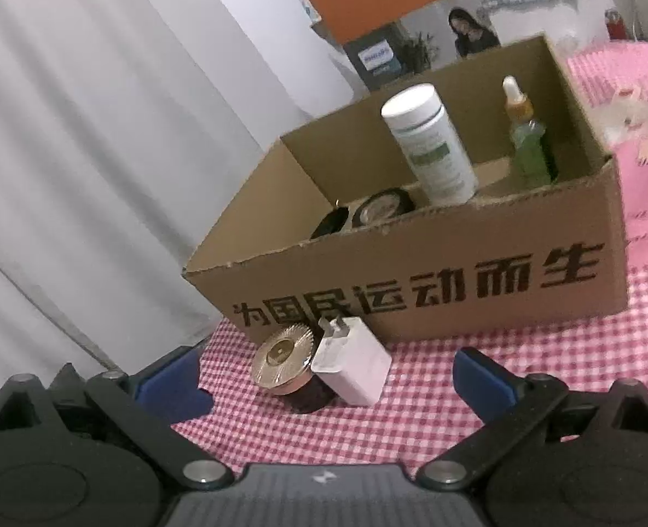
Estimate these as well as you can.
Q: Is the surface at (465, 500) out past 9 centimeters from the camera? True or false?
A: False
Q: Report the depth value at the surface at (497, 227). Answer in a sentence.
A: From where the picture was taken, the surface at (497, 227) is about 18.1 centimeters away.
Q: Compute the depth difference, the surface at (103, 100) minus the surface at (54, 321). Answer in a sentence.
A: Depth-wise, the surface at (103, 100) exceeds the surface at (54, 321) by 16.4 centimeters.
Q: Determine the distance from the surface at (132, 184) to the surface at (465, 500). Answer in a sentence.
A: Measured point to point, the surface at (132, 184) and the surface at (465, 500) are 134.1 centimeters apart.
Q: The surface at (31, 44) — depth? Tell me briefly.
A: The depth at the surface at (31, 44) is 89.6 centimeters.
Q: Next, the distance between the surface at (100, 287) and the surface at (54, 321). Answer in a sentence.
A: The estimated distance from the surface at (54, 321) to the surface at (100, 287) is 18.5 centimeters.
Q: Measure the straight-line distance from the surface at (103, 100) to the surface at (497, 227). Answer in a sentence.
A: The distance from the surface at (103, 100) to the surface at (497, 227) is 133.3 centimeters.
